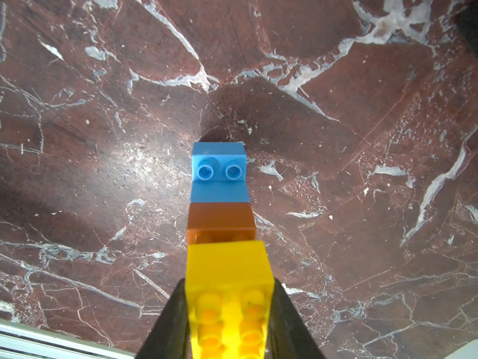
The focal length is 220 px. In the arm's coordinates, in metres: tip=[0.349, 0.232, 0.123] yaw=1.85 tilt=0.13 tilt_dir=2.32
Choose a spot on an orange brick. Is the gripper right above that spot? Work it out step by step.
Orange brick: pixel (218, 221)
Spot straight below the gripper: (228, 289)
Error right in the image ≈ -0.003 m
Error up in the image ≈ 0.020 m
Image right, in the arm's axes = (cos(yaw), sin(yaw)) = (cos(1.85), sin(1.85)) = (-0.276, 0.961)
Image up, in the arm's axes = (-sin(yaw), cos(yaw)) = (-0.961, -0.276)
Move = error right * image right + error up * image up = -0.003 * (-0.276, 0.961) + 0.020 * (-0.961, -0.276) = (-0.018, -0.008) m
Goal = tip + move = (0.349, 0.232) + (-0.018, -0.008) = (0.331, 0.224) m
Distance to move = sqrt((-0.018)^2 + (-0.008)^2) = 0.01970 m
Lined up (within 0.02 m)? 0.01970 < 0.02, so yes
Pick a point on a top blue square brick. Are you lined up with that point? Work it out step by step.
Top blue square brick: pixel (218, 159)
Spot straight below the gripper: (228, 289)
Error right in the image ≈ -0.001 m
Error up in the image ≈ 0.036 m
Image right, in the arm's axes = (cos(yaw), sin(yaw)) = (cos(1.85), sin(1.85)) = (-0.276, 0.961)
Image up, in the arm's axes = (-sin(yaw), cos(yaw)) = (-0.961, -0.276)
Move = error right * image right + error up * image up = -0.001 * (-0.276, 0.961) + 0.036 * (-0.961, -0.276) = (-0.034, -0.011) m
Goal = tip + move = (0.349, 0.232) + (-0.034, -0.011) = (0.315, 0.221) m
Distance to move = sqrt((-0.034)^2 + (-0.011)^2) = 0.036 m
Lined up (within 0.02 m)? 0.036 >= 0.02, so no
